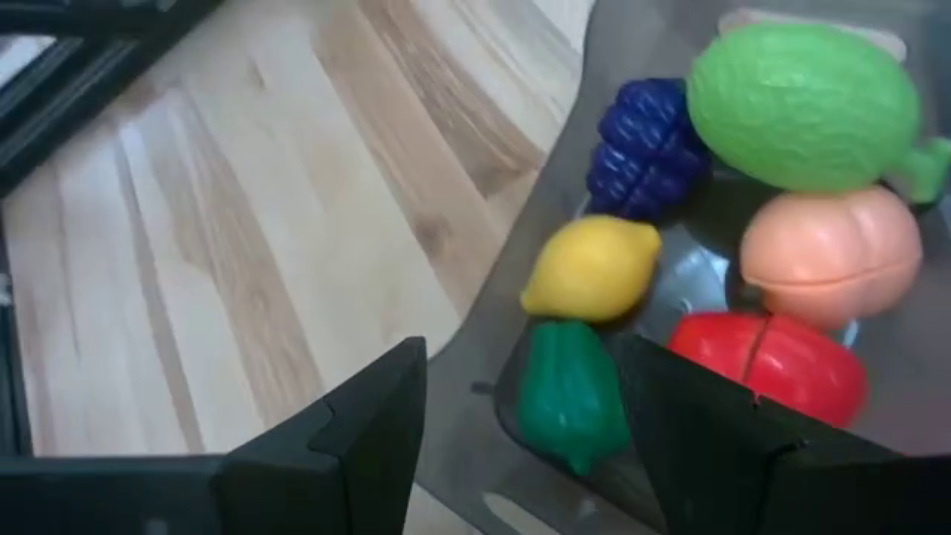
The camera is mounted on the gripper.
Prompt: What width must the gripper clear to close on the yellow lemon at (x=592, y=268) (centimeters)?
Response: Around 4.6 cm.

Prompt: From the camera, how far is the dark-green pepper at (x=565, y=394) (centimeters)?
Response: Around 17.7 cm.

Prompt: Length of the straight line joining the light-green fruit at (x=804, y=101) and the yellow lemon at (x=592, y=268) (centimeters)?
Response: Around 8.7 cm.

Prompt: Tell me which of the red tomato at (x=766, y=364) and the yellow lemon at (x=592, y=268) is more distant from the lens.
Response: The yellow lemon.

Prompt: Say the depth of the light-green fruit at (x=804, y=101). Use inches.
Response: Around 5.8 in.

